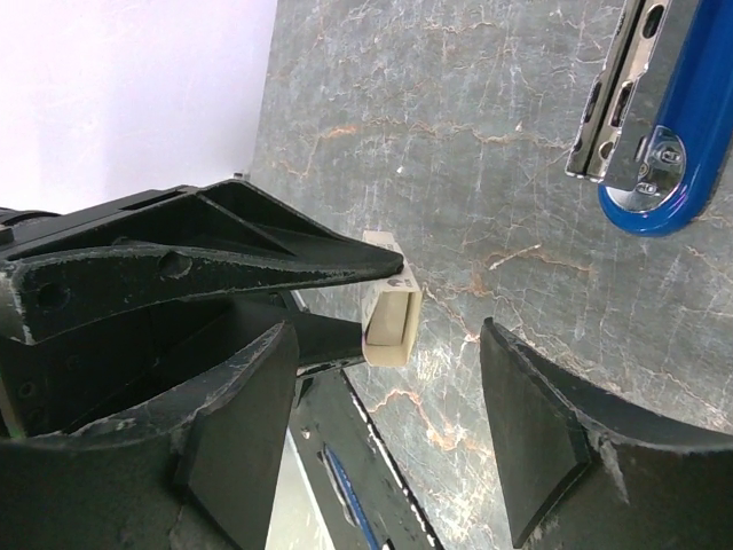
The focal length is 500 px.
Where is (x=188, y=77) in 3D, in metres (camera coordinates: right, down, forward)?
(-0.227, -0.253, 0.645)

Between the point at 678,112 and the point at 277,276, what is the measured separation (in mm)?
136

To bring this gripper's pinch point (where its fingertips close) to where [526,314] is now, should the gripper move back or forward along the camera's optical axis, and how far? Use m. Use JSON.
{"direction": "forward", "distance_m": 0.065}

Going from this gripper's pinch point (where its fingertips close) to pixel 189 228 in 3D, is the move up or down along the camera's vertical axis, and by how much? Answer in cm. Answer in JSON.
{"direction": "up", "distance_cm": 3.4}

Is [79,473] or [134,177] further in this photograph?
[134,177]

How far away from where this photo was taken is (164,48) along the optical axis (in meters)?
0.62

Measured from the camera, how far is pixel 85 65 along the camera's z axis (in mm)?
598

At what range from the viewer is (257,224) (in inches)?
8.10

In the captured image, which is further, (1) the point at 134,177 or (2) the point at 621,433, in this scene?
(1) the point at 134,177

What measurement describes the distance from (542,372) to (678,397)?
86mm

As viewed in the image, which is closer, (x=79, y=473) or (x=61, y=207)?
(x=79, y=473)

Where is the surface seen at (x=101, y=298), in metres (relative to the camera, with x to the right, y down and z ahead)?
(-0.074, 0.007, 0.142)

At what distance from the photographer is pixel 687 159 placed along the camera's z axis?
0.14m

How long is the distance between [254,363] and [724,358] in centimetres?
13.5

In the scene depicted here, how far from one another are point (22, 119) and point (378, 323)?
2.039 feet

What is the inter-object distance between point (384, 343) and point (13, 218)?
0.14m

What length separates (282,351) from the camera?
13.1cm

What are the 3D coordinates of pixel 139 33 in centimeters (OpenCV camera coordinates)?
(-27.0, -28.7, 60.2)

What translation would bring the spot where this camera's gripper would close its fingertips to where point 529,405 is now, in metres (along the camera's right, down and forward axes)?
(0.025, 0.008, -0.054)

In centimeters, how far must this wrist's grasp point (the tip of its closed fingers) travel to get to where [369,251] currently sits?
4.9

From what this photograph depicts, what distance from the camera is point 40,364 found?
0.15 meters

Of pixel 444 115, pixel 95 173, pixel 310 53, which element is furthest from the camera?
pixel 95 173

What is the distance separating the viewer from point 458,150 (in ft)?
0.86

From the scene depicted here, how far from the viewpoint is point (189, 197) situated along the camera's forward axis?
184 millimetres

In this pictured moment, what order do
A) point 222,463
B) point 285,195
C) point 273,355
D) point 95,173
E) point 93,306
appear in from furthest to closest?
point 95,173, point 285,195, point 93,306, point 273,355, point 222,463

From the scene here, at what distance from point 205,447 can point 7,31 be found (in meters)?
0.67

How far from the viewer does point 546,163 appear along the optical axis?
0.675ft
